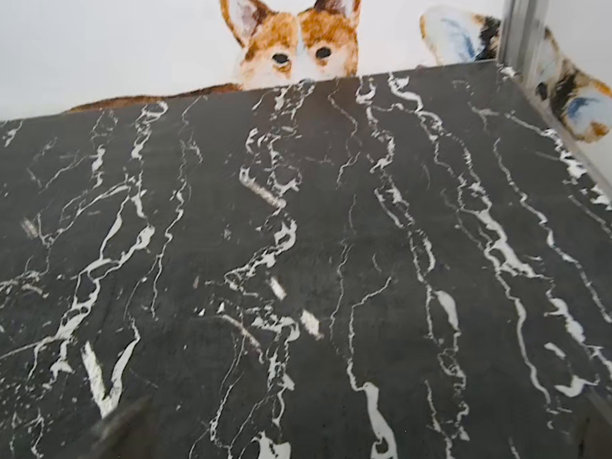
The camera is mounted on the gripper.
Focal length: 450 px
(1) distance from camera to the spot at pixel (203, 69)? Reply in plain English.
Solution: The z-distance from the camera to the spot at pixel (203, 69) is 49.7 cm.
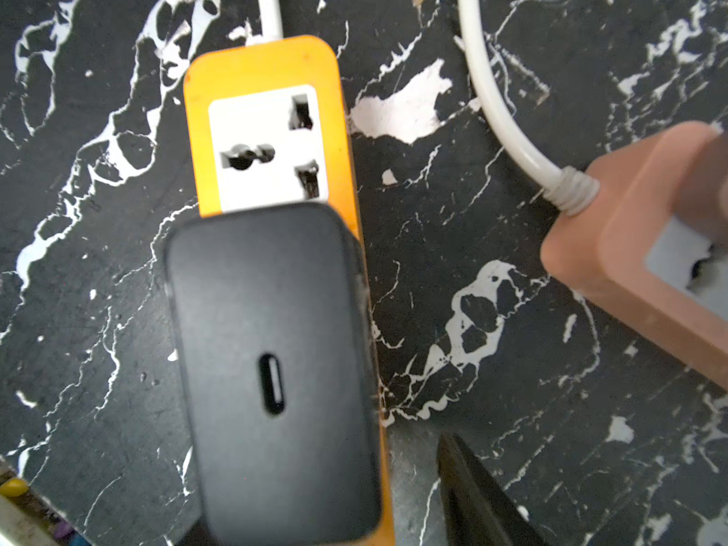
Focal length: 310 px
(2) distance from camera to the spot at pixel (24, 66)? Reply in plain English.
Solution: The z-distance from the camera to the spot at pixel (24, 66) is 12.7 cm.
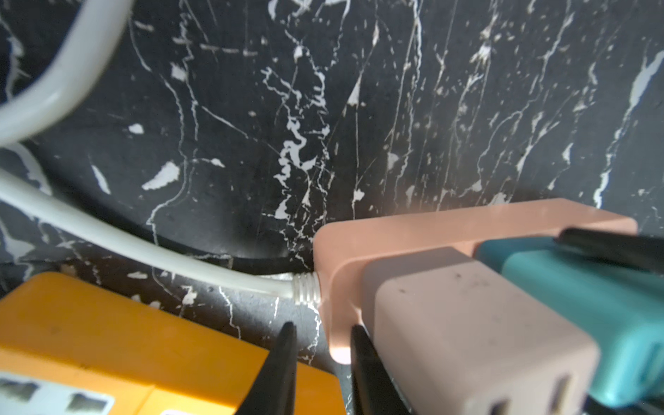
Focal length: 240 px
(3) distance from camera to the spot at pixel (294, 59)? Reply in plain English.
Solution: The z-distance from the camera to the spot at pixel (294, 59) is 8.8 cm.
